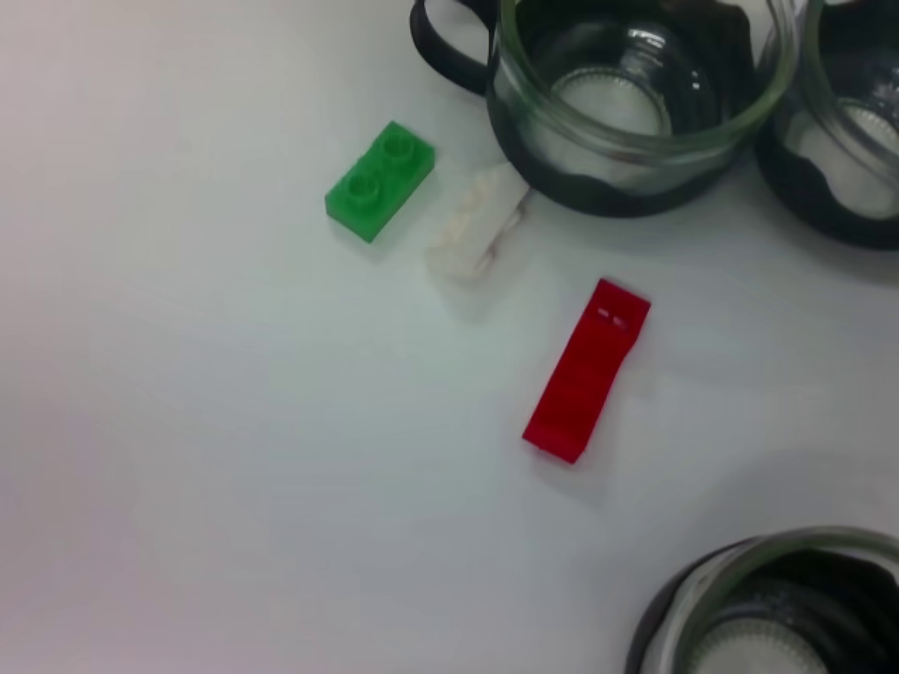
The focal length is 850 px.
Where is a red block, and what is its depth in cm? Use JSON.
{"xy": [566, 414], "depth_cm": 22.3}
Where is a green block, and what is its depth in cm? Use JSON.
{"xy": [370, 195], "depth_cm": 23.8}
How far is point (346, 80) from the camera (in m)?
0.260
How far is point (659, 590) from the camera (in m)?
0.217
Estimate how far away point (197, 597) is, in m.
0.210
